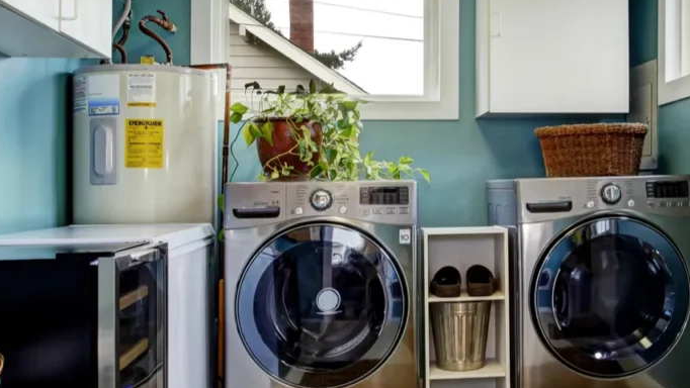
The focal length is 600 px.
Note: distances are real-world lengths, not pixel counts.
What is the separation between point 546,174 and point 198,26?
66.3 inches

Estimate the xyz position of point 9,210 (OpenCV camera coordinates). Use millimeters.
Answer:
(-1070, 58, 2001)

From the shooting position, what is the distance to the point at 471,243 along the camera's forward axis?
8.63ft

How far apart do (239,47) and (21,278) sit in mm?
2012

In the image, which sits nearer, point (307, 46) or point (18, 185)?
point (18, 185)

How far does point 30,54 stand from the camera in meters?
2.00

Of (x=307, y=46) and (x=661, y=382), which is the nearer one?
(x=661, y=382)

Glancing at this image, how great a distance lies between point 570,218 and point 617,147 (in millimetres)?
352

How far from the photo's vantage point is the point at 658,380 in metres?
2.13

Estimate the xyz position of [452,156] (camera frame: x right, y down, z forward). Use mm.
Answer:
(507, -173, 2784)

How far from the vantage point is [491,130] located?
2.79 m

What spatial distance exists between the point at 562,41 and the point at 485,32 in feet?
1.08

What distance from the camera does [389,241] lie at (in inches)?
84.1

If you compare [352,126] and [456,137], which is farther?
[456,137]

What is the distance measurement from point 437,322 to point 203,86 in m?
1.30

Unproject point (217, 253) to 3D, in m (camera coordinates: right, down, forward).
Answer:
(-0.55, 0.26, 2.64)

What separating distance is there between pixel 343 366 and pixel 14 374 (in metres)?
1.22

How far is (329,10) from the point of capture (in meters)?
2.93

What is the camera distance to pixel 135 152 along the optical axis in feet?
7.56

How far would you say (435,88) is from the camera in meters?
2.86

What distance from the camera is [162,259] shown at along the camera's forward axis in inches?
60.6
